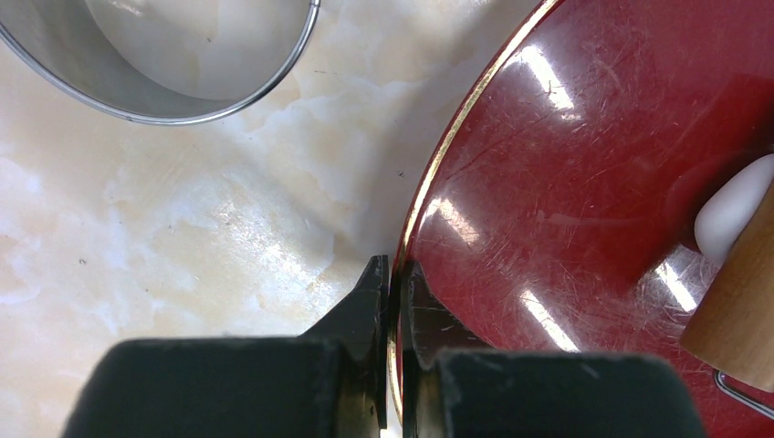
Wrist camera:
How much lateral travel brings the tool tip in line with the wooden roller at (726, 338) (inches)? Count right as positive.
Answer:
+4.5
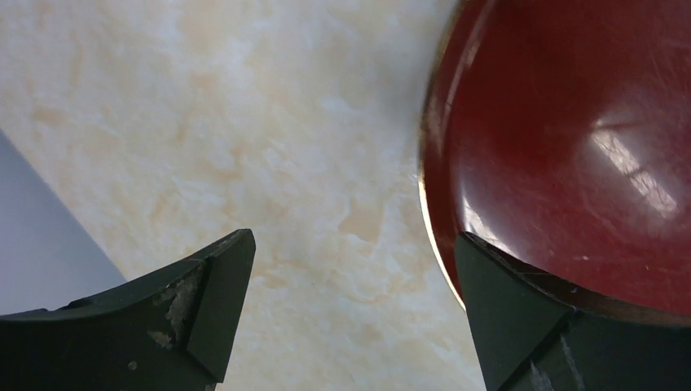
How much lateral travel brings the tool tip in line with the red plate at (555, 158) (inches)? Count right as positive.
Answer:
+3.9
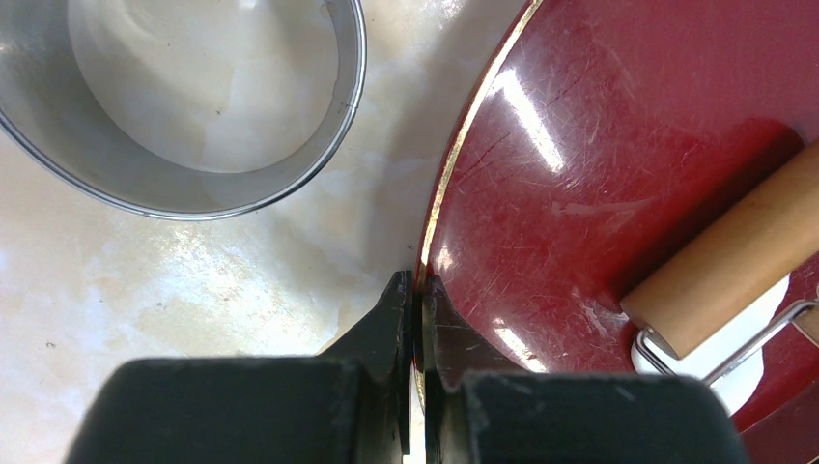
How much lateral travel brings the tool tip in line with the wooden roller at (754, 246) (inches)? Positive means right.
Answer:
+4.9
